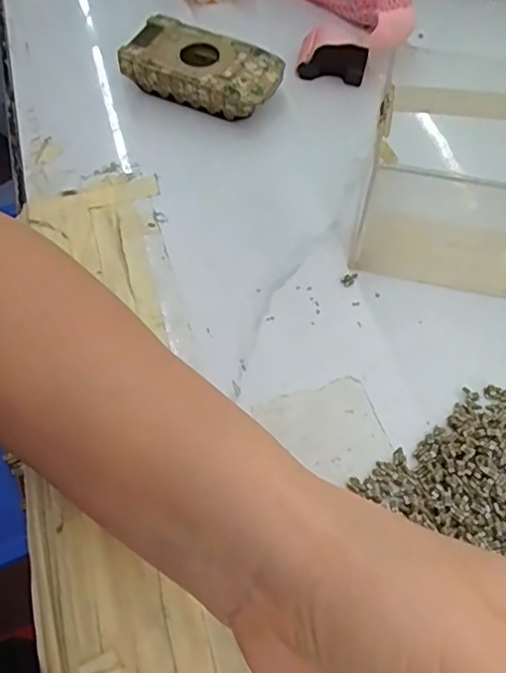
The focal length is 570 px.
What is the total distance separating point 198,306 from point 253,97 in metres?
0.140

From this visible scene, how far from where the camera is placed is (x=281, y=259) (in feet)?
1.018

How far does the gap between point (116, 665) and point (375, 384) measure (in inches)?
6.41

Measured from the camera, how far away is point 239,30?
432mm

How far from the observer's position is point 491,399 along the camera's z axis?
0.267 metres

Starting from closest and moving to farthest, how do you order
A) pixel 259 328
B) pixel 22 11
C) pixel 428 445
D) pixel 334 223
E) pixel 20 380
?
pixel 20 380
pixel 428 445
pixel 259 328
pixel 334 223
pixel 22 11

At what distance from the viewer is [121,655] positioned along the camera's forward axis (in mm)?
204

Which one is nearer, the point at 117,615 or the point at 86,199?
the point at 117,615

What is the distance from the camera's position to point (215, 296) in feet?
0.972

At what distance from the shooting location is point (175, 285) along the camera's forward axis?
0.988ft

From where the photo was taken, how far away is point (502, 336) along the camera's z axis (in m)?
0.287

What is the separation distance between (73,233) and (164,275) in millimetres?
57

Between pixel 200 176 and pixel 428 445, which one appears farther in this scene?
pixel 200 176

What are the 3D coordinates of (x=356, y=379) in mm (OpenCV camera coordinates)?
(50, 21, 275)

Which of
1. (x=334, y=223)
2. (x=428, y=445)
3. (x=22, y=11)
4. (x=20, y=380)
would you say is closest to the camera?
(x=20, y=380)

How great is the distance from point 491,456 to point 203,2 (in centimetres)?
37.0

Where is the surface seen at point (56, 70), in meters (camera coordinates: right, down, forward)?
(-0.130, -0.175, 0.380)

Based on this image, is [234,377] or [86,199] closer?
[234,377]

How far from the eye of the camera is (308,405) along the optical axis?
0.879ft

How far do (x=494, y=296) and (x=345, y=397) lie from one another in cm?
10.1

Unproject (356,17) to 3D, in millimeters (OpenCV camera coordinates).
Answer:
(73, -226, 412)

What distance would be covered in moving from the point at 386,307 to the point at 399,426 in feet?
0.217

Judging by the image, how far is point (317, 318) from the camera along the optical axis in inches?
11.50
